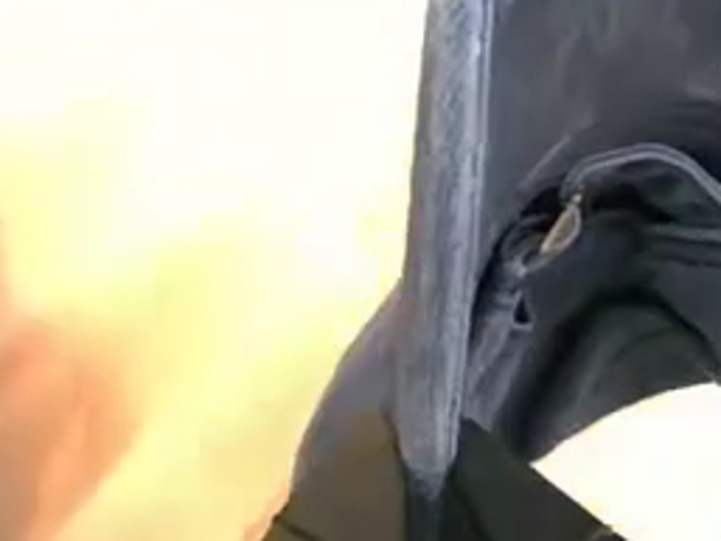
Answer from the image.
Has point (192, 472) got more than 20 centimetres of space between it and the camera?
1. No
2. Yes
2
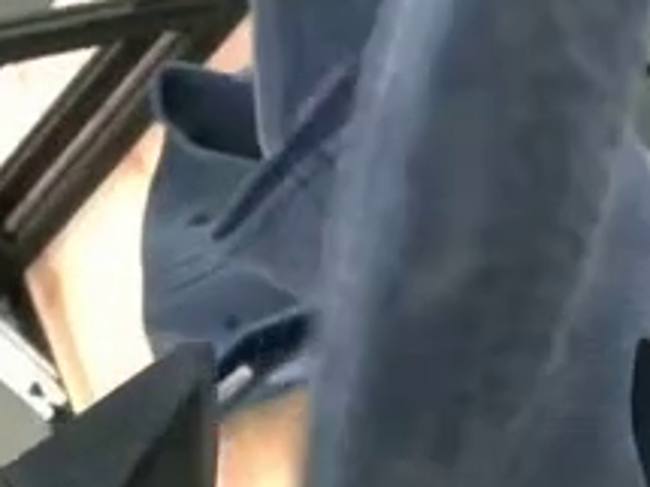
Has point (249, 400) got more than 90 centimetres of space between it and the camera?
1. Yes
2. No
2
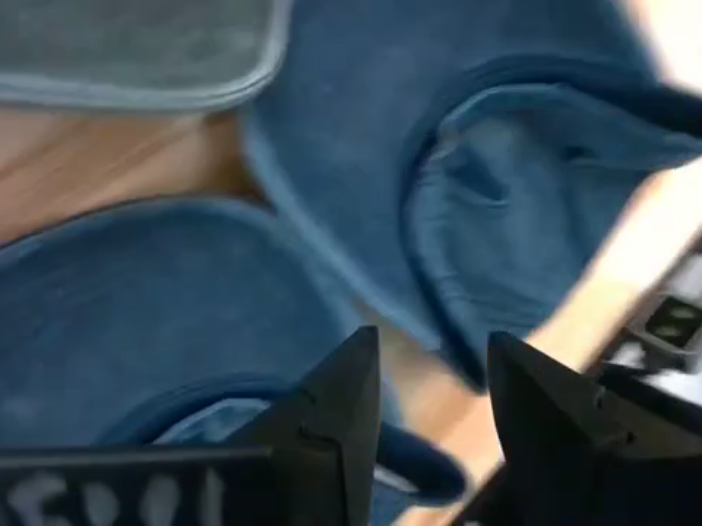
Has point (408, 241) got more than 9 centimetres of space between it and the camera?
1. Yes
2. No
1
